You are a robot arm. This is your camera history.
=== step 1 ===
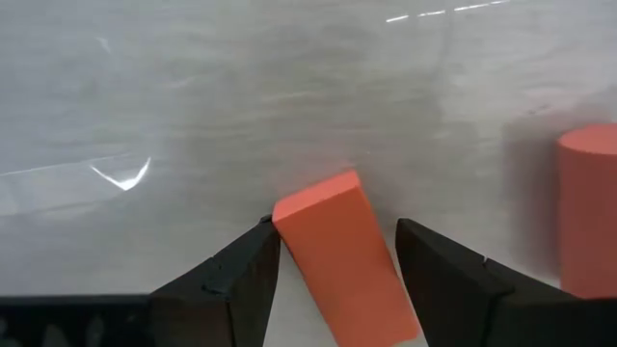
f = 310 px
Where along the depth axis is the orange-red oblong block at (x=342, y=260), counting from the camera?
About 4 inches.

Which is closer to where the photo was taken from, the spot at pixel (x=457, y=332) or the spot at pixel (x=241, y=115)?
The spot at pixel (x=457, y=332).

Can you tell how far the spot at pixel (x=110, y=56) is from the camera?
About 4 inches.

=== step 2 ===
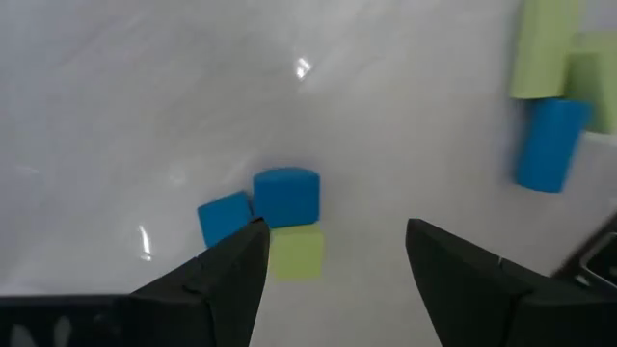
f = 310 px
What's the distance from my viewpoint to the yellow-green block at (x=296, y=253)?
About 7 inches.

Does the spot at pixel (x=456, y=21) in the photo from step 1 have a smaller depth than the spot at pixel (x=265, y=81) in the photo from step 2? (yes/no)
Yes.

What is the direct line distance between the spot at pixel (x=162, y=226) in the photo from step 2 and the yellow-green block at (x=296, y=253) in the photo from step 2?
About 3 inches.

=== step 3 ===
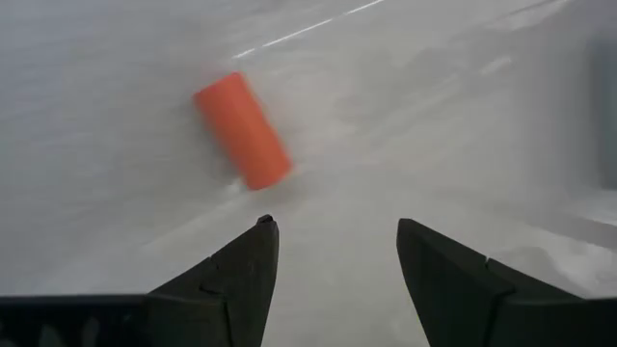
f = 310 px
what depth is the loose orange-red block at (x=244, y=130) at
About 7 inches.

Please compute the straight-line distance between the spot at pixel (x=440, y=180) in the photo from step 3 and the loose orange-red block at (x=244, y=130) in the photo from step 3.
About 7 inches.

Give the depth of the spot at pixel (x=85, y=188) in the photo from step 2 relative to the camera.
About 7 inches.

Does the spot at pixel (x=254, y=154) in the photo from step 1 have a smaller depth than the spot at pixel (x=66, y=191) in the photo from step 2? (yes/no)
Yes.

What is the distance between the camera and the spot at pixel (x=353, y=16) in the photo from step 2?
About 7 inches.

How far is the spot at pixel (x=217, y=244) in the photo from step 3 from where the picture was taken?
About 8 inches.

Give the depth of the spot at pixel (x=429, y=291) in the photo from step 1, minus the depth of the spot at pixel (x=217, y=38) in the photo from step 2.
-3 inches.

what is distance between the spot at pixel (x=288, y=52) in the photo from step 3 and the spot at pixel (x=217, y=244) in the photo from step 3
About 5 inches.

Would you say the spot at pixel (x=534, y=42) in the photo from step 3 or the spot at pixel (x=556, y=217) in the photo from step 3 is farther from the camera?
The spot at pixel (x=556, y=217) in the photo from step 3.

